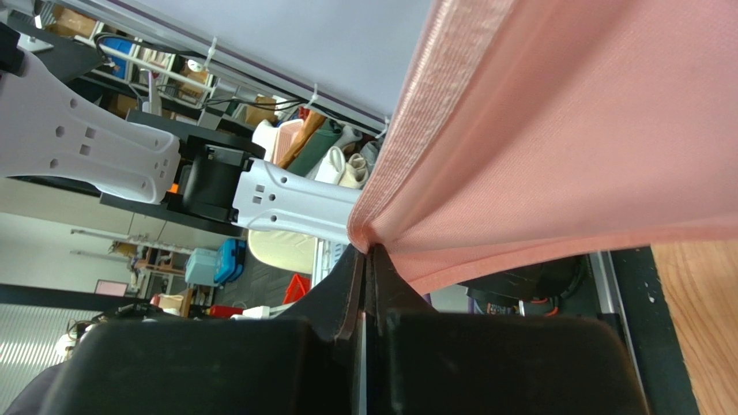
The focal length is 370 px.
Q1. Please report the distance between the lens and point (366, 307).
Options: 19 millimeters | 31 millimeters | 52 millimeters | 87 millimeters
A1. 87 millimeters

Q2. How far away from the viewer does point (117, 368) sit?
Options: 15 millimeters | 31 millimeters
A2. 31 millimeters

Q3. what is distance of point (682, 141) to the camera
Options: 152 millimeters | 622 millimeters | 1258 millimeters | 307 millimeters
A3. 152 millimeters

Q4. Point (328, 95) vs point (202, 241), which is nearer the lens?
Options: point (202, 241) | point (328, 95)
A4. point (328, 95)

Q5. How much farther from the viewer is point (66, 274) than point (644, 336)?
Options: 3451 millimeters | 1779 millimeters
A5. 3451 millimeters

Q6. What is the true 3D distance from point (366, 307) to point (328, 95)?
Options: 1100 millimeters | 1555 millimeters | 550 millimeters | 778 millimeters
A6. 550 millimeters

Q7. Determine the distance from point (682, 141) to point (66, 274).
Options: 4842 millimeters | 2942 millimeters | 7970 millimeters | 1788 millimeters
A7. 4842 millimeters

Q8. Straight-line distance, point (644, 336) to point (117, 368)?
Options: 633 millimeters | 371 millimeters | 1080 millimeters
A8. 371 millimeters

